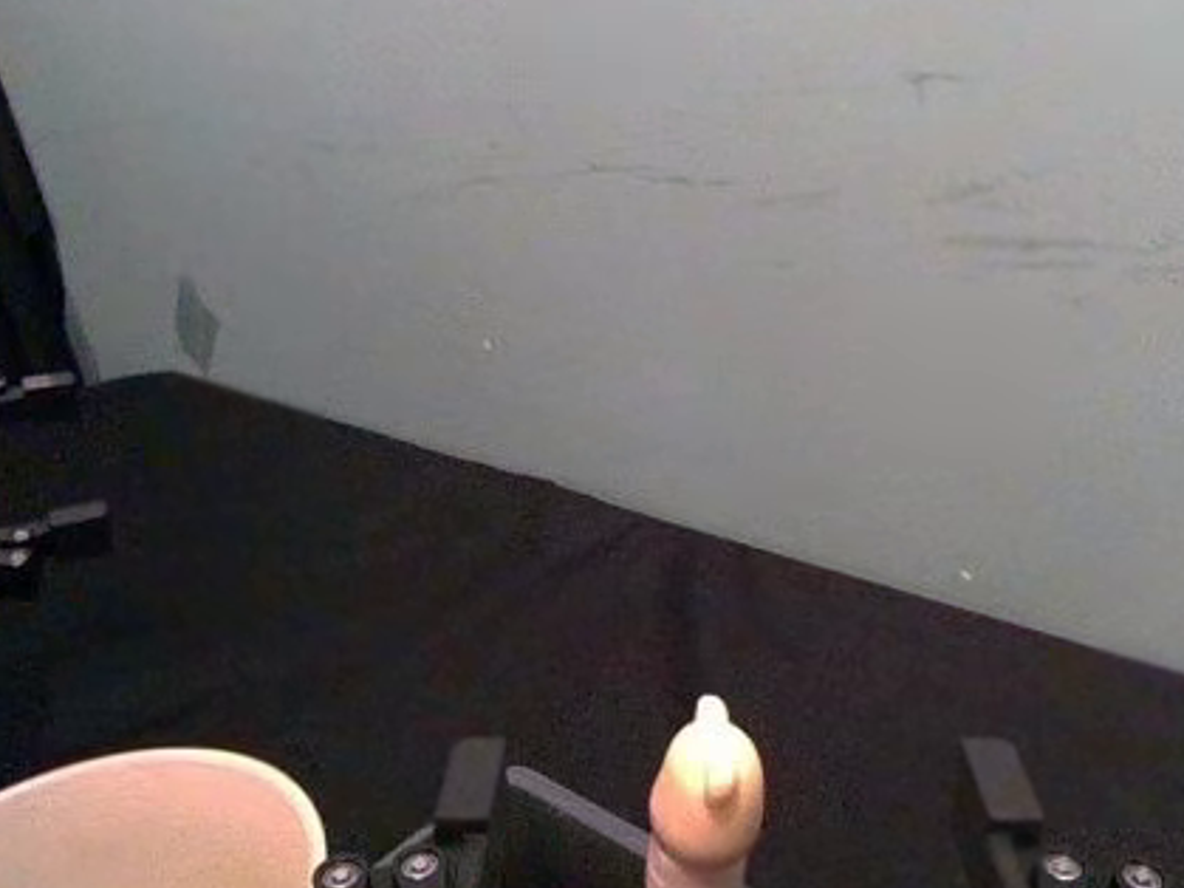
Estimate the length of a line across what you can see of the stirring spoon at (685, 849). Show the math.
Physical size ≈ 1.5 cm
Edges: (649, 847), (747, 855)
Apparent size = √((747 - 649)² + (855 - 847)²) = 98 px
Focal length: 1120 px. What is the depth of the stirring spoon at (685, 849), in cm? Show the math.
Distance = focal length · physical size / apparent size = 1120 · 1.5 / 98 = 17.1 cm
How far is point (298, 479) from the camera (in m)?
0.66
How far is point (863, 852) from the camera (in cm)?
35.6
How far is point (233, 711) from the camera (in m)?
0.45
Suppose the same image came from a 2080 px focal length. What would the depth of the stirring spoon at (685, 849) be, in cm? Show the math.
Distance = focal length · physical size / apparent size = 2080 · 1.5 / 98 = 31.8 cm
